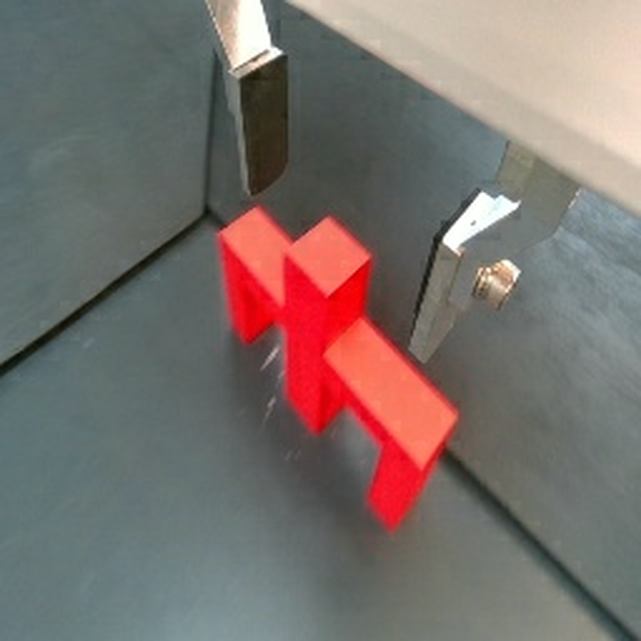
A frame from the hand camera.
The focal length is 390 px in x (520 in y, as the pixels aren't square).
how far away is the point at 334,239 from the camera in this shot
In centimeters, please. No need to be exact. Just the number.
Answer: 19
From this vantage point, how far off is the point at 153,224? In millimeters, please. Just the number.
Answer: 318
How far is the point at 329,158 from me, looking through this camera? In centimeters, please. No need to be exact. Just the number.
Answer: 29
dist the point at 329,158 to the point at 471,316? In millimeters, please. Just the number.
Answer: 132
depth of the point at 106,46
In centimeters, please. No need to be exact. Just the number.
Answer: 29
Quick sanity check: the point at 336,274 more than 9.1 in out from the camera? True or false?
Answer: False
